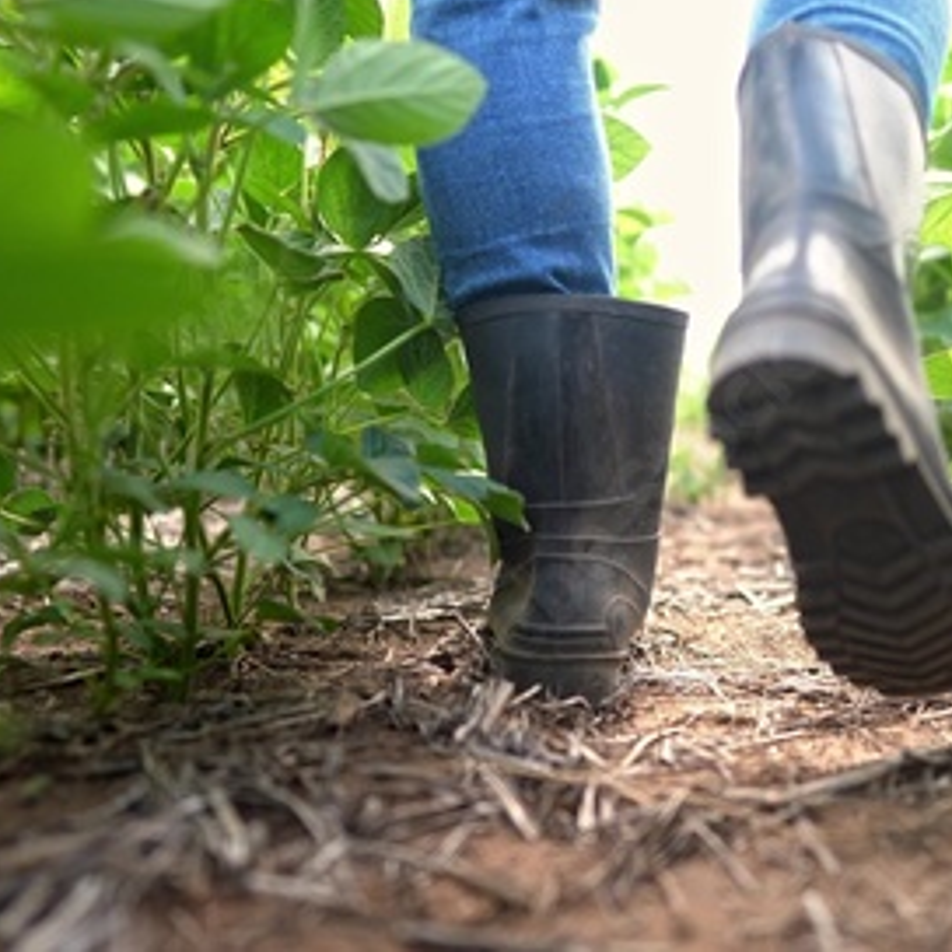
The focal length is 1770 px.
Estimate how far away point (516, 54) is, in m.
0.985
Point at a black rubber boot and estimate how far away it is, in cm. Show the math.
Pixel: (845, 376)
Endpoints: (789, 26), (901, 691)
Span in pixels = √((901 - 789)² + (691 - 26)²) = 674 px
Physical span ≈ 31.0 cm
Distance = focal length × physical span / span in pixels = 1770 × 31.0 / 674 = 81.4 cm
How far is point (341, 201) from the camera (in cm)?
97.7
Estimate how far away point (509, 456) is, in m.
0.994
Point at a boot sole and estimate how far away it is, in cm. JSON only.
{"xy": [855, 512], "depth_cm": 80.0}
